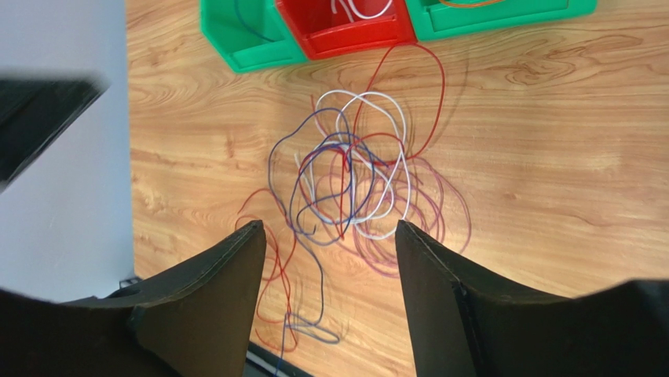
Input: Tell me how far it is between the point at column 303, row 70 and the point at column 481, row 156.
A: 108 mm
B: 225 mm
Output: B
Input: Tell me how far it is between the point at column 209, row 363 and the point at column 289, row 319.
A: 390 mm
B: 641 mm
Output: A
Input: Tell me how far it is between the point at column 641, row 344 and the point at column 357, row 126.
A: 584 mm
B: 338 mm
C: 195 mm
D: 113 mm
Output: B
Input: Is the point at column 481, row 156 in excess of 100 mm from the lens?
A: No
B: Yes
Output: B
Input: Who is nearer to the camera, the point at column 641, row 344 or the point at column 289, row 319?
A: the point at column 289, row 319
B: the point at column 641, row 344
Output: B
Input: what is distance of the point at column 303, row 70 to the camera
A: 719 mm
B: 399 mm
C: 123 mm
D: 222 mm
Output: B
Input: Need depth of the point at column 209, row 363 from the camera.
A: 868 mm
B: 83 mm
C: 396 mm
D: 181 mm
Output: B
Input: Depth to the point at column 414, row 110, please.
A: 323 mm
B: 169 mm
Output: A
